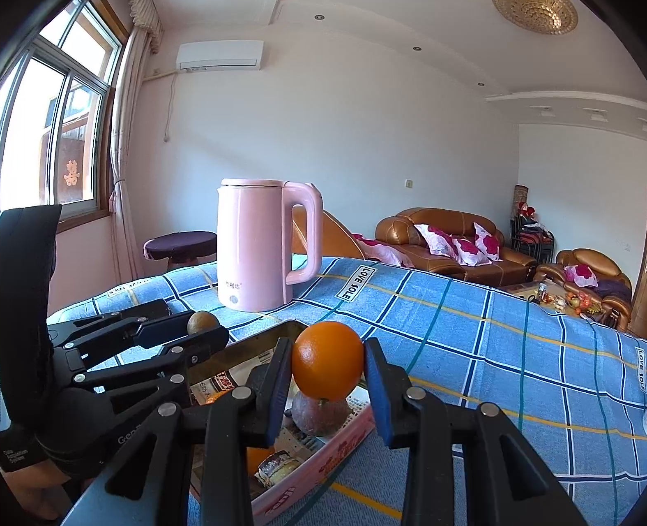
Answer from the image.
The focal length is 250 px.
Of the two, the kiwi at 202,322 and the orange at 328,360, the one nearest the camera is the orange.
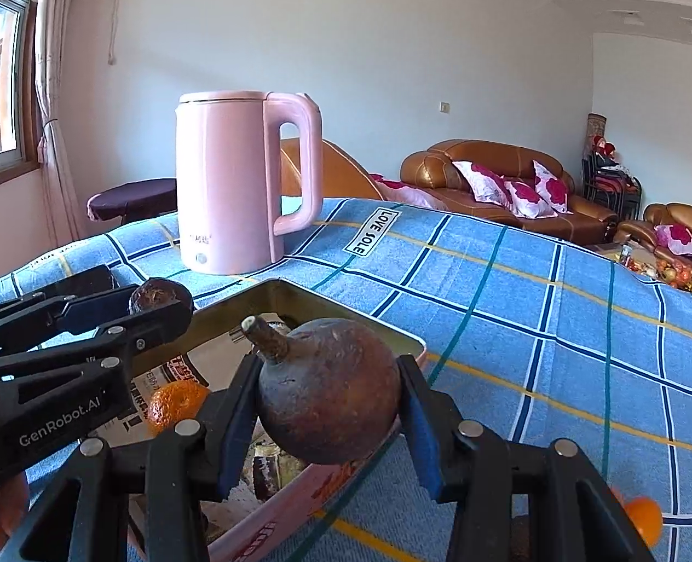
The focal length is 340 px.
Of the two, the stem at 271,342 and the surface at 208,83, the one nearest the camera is the stem at 271,342.
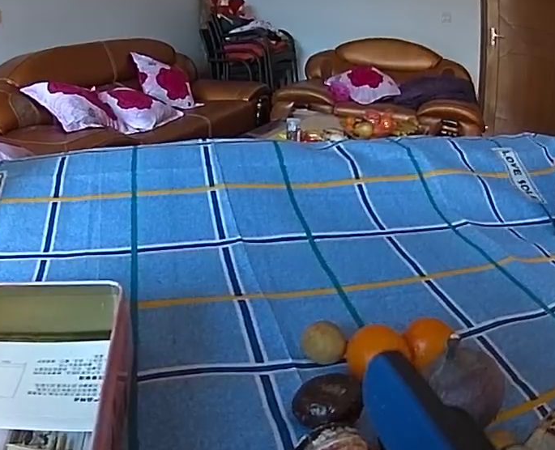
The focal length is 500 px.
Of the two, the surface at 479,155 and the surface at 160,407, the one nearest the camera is the surface at 160,407.
